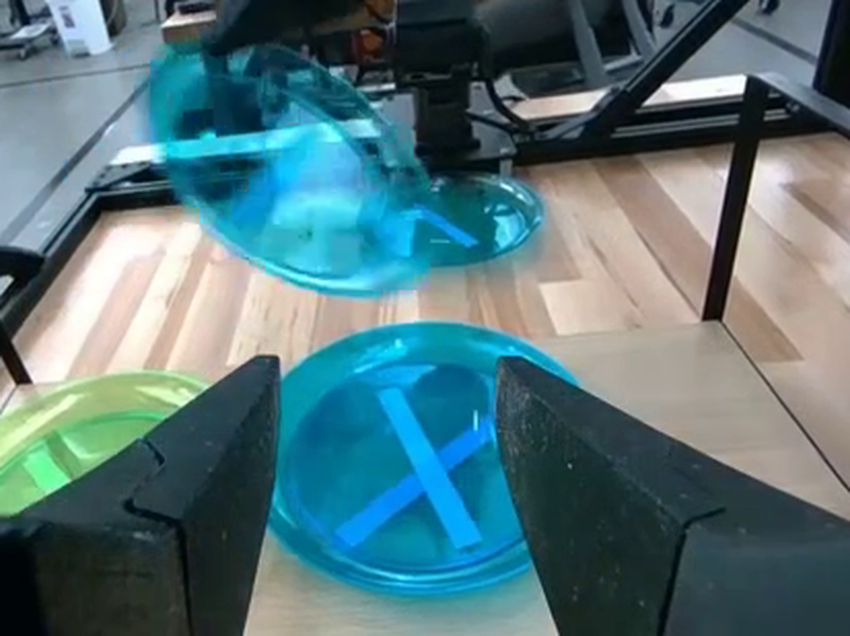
Which do the jaws come closer to, the green plate at pixel (40,447) or the blue plate at pixel (394,509)?
=> blue plate
